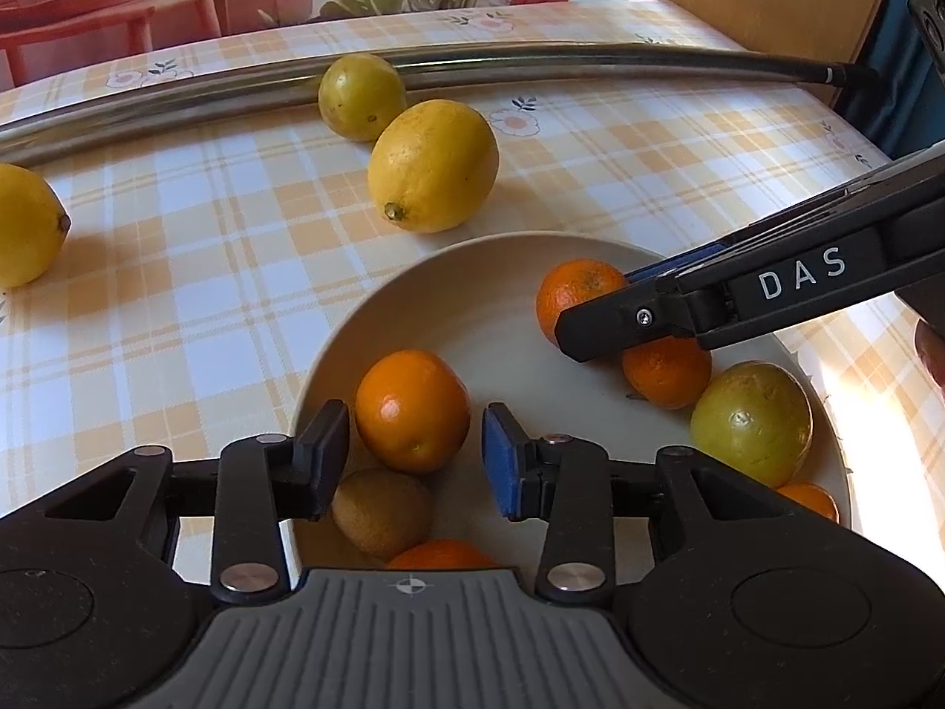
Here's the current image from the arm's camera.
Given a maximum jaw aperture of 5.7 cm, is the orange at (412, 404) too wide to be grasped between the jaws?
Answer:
No.
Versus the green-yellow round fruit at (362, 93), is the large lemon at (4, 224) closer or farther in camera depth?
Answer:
Closer.
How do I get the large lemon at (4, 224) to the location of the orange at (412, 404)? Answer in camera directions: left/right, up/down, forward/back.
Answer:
16.6 cm to the right, then 5.6 cm down, then 3.2 cm back.
